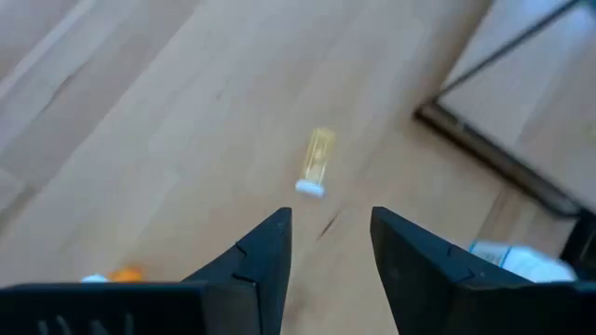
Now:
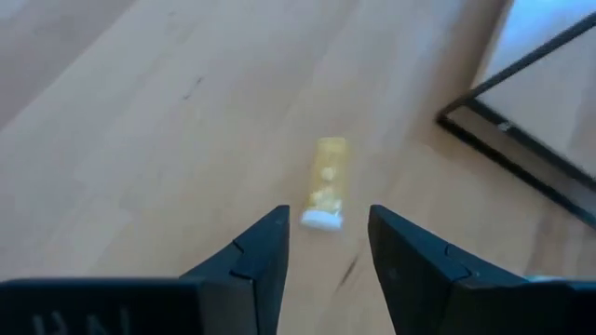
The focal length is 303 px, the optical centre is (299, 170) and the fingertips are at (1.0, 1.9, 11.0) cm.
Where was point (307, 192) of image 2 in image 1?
[300, 168]
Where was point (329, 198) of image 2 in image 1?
[316, 173]
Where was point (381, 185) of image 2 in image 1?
[359, 166]
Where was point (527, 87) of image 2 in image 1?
[488, 91]
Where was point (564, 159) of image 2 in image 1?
[510, 152]
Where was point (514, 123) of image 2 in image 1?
[468, 122]
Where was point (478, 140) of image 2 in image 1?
[448, 131]
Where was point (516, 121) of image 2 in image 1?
[471, 120]
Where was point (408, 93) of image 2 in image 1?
[392, 90]
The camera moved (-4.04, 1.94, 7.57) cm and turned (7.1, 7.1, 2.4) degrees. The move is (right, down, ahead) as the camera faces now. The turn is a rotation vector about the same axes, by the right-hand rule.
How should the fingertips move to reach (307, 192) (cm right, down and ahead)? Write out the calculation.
In image 1: (300, 168)
Lens distortion: small
With the camera's turn undone = (300, 168) rotated by (-7.1, -7.1, -2.4) degrees = (263, 207)
Parallax in x = 263 - 307 = -44 px
Pixels from centre = 263 - 299 = -36 px
Depth = (focal length * move right - pixels from centre * move ahead) / parallax = (303 * (-4.04) - (-36) * 7.57) / (-44) = (-1224.12 - (-272.52)) / (-44) = -951.6 / (-44) = 21.6 cm
Right of the camera = (x - centre x) * depth / focal length = (307 - 299) * 21.6 / 303 = 0.6 cm
Down from the camera = (y - centre y) * depth / focal length = (192 - 170) * 21.6 / 303 = 1.6 cm
From the fingertips = (right, down, depth) - fingertips = (0.6, 1.6, 21.6) - (1.0, 1.9, 11.0) = (-0.4, -0.3, 10.6) cm
Between the fingers? no
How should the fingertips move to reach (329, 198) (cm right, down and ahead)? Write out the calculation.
In image 1: (316, 173)
Lens distortion: small
With the camera's turn undone = (316, 173) rotated by (-7.1, -7.1, -2.4) degrees = (279, 211)
Parallax in x = 279 - 329 = -50 px
Pixels from centre = 279 - 299 = -20 px
Depth = (focal length * move right - pixels from centre * move ahead) / parallax = (303 * (-4.04) - (-20) * 7.57) / (-50) = (-1224.12 - (-151.4)) / (-50) = -1072.72 / (-50) = 21.5 cm
Right of the camera = (x - centre x) * depth / focal length = (329 - 299) * 21.5 / 303 = 2.1 cm
Down from the camera = (y - centre y) * depth / focal length = (198 - 170) * 21.5 / 303 = 2.0 cm
From the fingertips = (right, down, depth) - fingertips = (2.1, 2.0, 21.5) - (1.0, 1.9, 11.0) = (1.1, 0.1, 10.5) cm
Between the fingers? no
